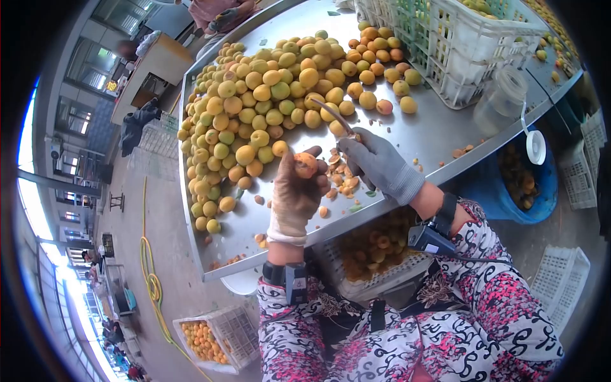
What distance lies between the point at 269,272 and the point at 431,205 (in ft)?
0.875

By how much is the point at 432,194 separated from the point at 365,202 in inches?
7.22

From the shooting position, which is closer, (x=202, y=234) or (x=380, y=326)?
(x=380, y=326)

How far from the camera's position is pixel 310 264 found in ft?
1.609

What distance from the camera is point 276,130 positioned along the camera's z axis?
46.9cm

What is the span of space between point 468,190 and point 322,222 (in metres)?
0.513

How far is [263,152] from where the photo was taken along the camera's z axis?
1.535ft

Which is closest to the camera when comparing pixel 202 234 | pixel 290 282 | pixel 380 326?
pixel 290 282

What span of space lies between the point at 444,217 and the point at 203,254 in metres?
0.617

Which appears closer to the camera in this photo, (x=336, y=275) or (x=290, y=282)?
(x=290, y=282)

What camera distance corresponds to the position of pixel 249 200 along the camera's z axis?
51.7 cm

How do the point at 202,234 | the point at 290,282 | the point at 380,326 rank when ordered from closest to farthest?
the point at 290,282 → the point at 380,326 → the point at 202,234

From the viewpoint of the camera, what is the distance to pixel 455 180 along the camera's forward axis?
20.26 inches

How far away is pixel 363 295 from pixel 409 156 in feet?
1.264

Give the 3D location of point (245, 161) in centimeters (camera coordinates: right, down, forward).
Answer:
(-17.5, -7.7, 45.9)

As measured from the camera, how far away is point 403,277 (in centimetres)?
45.3

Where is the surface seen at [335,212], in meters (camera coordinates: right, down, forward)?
(0.042, 0.045, 0.424)

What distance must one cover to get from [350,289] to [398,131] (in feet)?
1.559

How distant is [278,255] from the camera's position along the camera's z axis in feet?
1.004

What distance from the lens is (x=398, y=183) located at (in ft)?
0.746

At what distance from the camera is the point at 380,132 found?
0.410 m

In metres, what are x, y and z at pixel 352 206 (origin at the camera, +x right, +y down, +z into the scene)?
(0.077, 0.030, 0.406)
